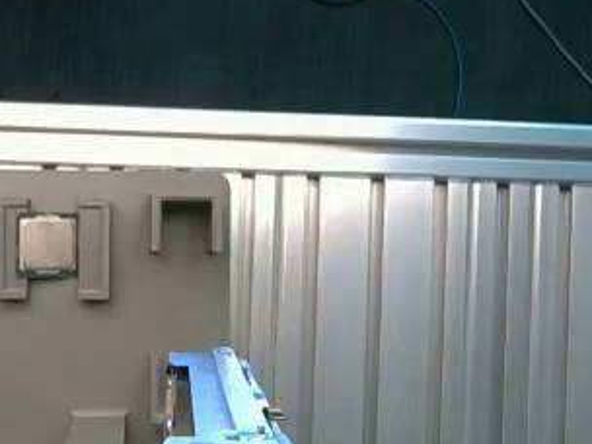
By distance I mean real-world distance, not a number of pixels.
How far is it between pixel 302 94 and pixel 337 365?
3.000 feet

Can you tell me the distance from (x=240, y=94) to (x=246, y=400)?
3.883 feet

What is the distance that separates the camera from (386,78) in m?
1.367

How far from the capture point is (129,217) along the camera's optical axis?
44.6 centimetres

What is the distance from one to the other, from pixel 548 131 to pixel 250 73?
0.874m

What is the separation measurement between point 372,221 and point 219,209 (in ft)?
0.351

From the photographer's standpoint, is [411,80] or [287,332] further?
[411,80]

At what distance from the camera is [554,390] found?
1.644 ft

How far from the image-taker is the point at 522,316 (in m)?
0.499

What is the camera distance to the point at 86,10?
1.268 metres

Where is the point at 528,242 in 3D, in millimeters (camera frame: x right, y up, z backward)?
(143, -13, -502)

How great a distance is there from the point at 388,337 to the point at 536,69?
1.053 m

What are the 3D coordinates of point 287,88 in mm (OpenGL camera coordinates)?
(-18, 227, -1333)

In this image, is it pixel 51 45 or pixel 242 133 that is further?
pixel 51 45

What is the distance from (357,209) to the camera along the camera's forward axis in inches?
19.00

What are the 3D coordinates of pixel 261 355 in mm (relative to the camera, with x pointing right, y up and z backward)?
(-21, -81, -469)

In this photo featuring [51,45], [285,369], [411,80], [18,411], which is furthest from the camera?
[411,80]

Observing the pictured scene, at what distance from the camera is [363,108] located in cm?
135.9

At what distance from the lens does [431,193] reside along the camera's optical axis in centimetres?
49.1

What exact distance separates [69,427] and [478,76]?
1.121 meters

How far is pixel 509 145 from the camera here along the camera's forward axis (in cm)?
49.9

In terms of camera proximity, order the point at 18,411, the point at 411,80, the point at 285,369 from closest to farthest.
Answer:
the point at 18,411, the point at 285,369, the point at 411,80

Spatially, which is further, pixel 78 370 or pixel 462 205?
pixel 462 205
